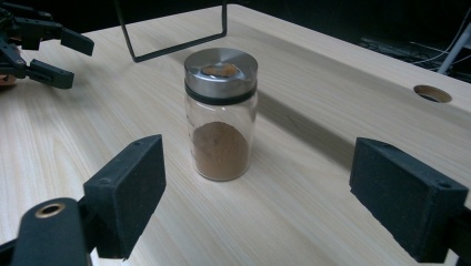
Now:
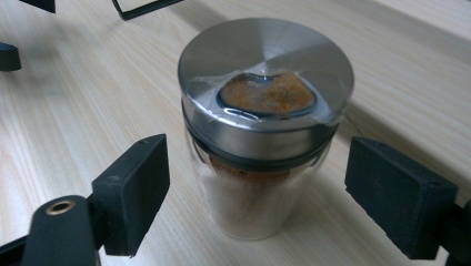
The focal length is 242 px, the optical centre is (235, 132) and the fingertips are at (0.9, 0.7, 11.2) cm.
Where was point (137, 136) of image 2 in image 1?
[148, 131]
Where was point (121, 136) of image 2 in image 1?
[137, 130]
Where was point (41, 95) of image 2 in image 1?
[79, 107]
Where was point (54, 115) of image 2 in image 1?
[89, 118]
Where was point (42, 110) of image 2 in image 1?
[80, 115]
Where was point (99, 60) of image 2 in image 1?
[118, 86]
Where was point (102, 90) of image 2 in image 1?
[122, 104]
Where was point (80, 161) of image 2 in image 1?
[110, 145]
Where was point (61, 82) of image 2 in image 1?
[92, 99]
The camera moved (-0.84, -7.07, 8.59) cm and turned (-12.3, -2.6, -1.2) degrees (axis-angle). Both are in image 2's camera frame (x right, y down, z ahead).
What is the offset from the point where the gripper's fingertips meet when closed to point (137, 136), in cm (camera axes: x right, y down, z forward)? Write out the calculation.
Same point in image 1: (148, 131)
Lens distortion: small
Without the rotation = (148, 131) rotated by (12.3, 2.6, 1.2) degrees = (159, 77)
Disparity in y = 77 - 136 = -59 px
Pixels from centre = 77 - 132 = -55 px
Depth = (focal length · move down - pixels from centre · move ahead) / disparity = (242 · (-7.07) - (-55) · 8.59) / (-59) = (-1710.94 - (-472.45)) / (-59) = -1238.49 / (-59) = 21.0 cm
Right of the camera = (x - centre x) · depth / focal length = (137 - 235) · 21.0 / 242 = -8.5 cm
Down from the camera = (y - centre y) · depth / focal length = (136 - 132) · 21.0 / 242 = 0.3 cm
From the fingertips = (right, down, depth) - fingertips = (-8.5, 0.3, 21.0) - (0.9, 0.7, 11.2) = (-9.4, -0.4, 9.8) cm
Between the fingers? no
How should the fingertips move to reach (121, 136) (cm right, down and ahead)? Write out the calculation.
Same point in image 1: (137, 130)
Lens distortion: small
Without the rotation = (137, 130) rotated by (12.3, 2.6, 1.2) degrees = (148, 76)
Disparity in y = 76 - 136 = -60 px
Pixels from centre = 76 - 132 = -56 px
Depth = (focal length · move down - pixels from centre · move ahead) / disparity = (242 · (-7.07) - (-56) · 8.59) / (-60) = (-1710.94 - (-481.04)) / (-60) = -1229.9 / (-60) = 20.5 cm
Right of the camera = (x - centre x) · depth / focal length = (121 - 235) · 20.5 / 242 = -9.7 cm
Down from the camera = (y - centre y) · depth / focal length = (136 - 132) · 20.5 / 242 = 0.3 cm
From the fingertips = (right, down, depth) - fingertips = (-9.7, 0.3, 20.5) - (0.9, 0.7, 11.2) = (-10.6, -0.4, 9.3) cm
Between the fingers? no
